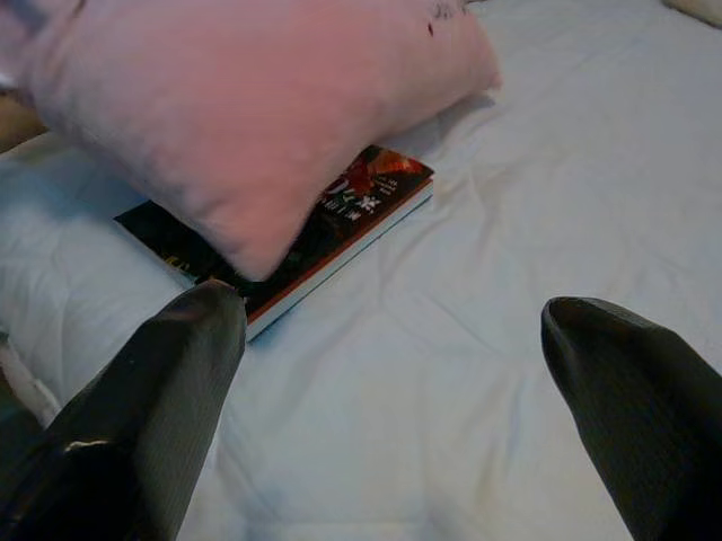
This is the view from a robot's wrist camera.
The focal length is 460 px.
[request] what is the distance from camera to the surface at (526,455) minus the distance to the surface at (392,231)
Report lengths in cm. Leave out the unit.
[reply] -11.4
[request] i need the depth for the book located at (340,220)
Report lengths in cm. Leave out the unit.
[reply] 33.6
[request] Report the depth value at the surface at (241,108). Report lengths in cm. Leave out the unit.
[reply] 25.1
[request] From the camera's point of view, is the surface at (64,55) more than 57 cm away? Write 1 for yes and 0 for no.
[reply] 0
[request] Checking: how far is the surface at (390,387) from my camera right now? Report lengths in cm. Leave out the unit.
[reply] 26.5
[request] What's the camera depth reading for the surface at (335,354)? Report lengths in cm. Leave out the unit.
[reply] 27.8
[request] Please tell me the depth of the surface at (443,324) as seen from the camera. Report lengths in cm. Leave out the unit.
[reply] 29.8
